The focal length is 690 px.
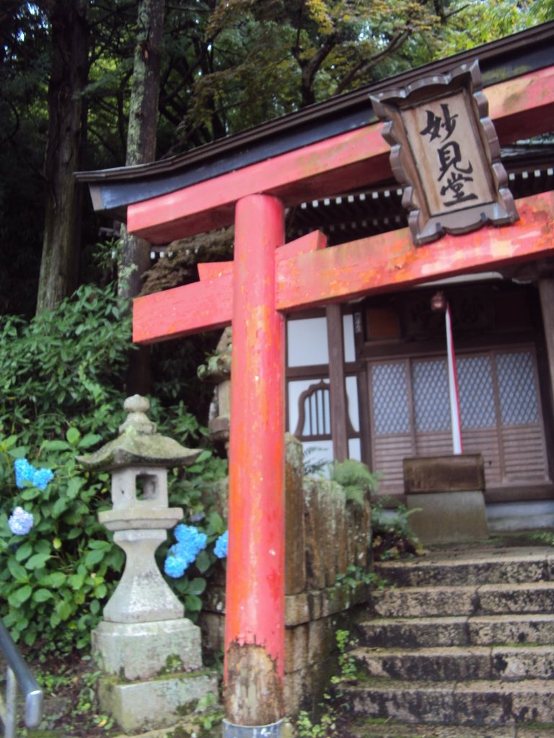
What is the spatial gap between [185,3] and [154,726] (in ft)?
40.5

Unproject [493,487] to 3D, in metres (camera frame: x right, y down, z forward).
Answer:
(2.80, 1.54, 8.93)

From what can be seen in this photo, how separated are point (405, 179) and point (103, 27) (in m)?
11.6

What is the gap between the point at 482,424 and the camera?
30.1ft

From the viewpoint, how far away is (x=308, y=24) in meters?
12.6

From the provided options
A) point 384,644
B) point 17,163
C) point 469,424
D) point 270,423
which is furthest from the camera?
point 17,163

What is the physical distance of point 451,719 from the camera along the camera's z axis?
14.7 feet

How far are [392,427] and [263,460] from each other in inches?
218

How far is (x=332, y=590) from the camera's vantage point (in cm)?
508

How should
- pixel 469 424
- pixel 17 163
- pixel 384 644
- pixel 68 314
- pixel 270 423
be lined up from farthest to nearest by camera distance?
pixel 17 163
pixel 469 424
pixel 68 314
pixel 384 644
pixel 270 423

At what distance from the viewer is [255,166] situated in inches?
182

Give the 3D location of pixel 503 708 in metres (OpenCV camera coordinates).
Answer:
(1.44, 2.17, 4.39)

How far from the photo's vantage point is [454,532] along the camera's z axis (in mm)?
7617

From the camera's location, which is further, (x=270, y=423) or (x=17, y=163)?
(x=17, y=163)

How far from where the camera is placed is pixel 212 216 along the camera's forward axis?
195 inches

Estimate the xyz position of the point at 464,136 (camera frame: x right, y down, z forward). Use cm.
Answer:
(107, -132, 390)

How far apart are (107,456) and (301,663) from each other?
189cm

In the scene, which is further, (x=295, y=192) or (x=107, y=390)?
(x=107, y=390)

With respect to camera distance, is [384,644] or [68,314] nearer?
[384,644]

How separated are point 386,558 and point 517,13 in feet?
35.5

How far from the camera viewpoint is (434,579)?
575 cm

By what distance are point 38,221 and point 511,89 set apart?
1219cm

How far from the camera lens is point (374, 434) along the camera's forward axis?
9453 mm
